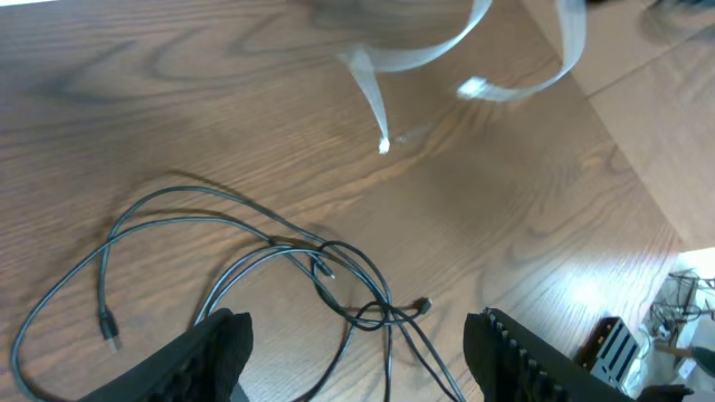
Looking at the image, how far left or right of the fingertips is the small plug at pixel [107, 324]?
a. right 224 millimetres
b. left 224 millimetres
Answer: b
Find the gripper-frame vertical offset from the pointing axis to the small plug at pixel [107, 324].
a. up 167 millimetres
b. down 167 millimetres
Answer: b
